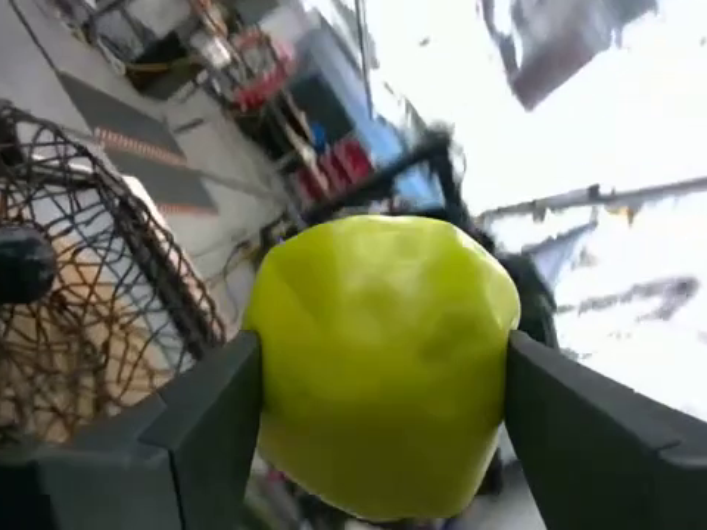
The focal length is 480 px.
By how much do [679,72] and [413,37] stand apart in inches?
118.59

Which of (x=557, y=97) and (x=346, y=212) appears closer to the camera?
(x=346, y=212)

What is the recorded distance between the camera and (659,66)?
2.67m

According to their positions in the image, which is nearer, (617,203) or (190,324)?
(190,324)

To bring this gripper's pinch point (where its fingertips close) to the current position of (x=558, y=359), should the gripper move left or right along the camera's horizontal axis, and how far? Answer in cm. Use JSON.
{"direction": "right", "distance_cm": 3.2}

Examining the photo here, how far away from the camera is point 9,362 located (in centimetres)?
34.3

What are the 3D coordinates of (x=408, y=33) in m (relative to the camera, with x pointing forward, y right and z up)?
(5.024, 0.576, 2.431)

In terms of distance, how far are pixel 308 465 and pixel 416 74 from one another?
5428 mm

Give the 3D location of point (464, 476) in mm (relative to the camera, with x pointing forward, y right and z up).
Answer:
(103, 24, -46)

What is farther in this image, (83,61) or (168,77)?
(168,77)

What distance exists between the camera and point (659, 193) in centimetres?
228.1

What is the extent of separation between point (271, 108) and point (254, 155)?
576mm

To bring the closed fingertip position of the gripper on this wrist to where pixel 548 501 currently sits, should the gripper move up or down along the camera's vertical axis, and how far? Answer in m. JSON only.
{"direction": "down", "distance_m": 0.022}

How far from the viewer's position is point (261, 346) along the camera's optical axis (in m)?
0.10

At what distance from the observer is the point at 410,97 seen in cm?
513.0

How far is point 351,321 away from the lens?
0.314 feet

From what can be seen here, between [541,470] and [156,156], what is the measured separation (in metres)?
3.71

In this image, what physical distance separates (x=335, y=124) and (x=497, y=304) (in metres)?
5.47

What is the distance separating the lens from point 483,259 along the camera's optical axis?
10.6cm

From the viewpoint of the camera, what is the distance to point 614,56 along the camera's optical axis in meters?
2.92

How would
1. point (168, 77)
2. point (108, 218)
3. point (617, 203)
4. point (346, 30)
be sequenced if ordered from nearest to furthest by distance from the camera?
point (108, 218) < point (617, 203) < point (168, 77) < point (346, 30)

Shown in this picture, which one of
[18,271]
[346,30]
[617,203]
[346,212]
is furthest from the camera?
[346,30]

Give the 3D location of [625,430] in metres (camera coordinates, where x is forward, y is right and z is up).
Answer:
(0.065, 0.037, -0.022)

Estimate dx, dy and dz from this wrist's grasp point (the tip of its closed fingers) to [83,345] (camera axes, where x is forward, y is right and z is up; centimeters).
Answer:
(31.0, -25.1, -5.2)

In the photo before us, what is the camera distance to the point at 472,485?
0.349ft

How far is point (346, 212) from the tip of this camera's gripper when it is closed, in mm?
1062

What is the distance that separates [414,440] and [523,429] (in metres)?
0.02
